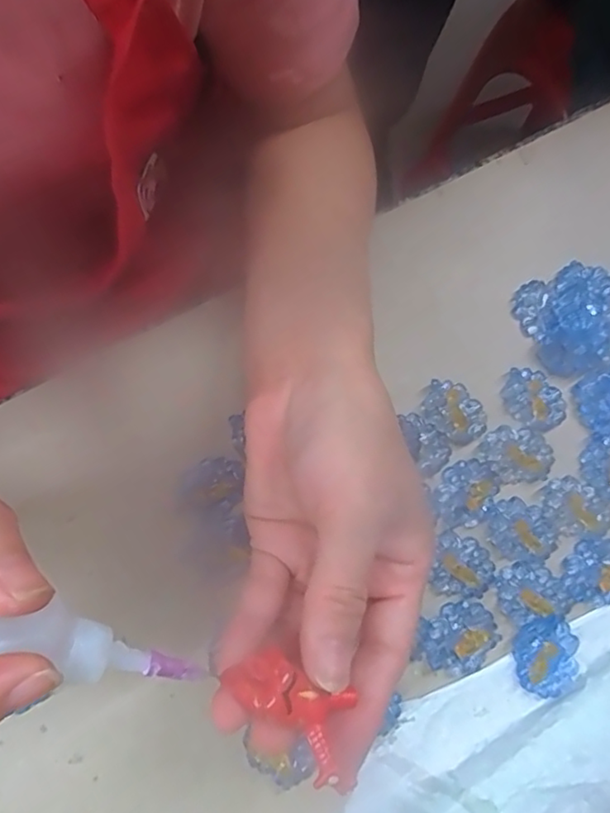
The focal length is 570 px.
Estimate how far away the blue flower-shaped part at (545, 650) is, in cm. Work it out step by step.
Endpoints: (545, 616), (545, 697)
Physical span ≈ 4.0 cm
Span in pixels = 697 - 616 = 81 px
Distance = focal length · physical span / span in pixels = 570 · 4.0 / 81 = 28.1 cm
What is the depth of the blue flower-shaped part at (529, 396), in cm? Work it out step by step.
Endpoints: (502, 400), (564, 400)
Physical span ≈ 3.5 cm
Span in pixels = 564 - 502 = 62 px
Distance = focal length · physical span / span in pixels = 570 · 3.5 / 62 = 32.2 cm
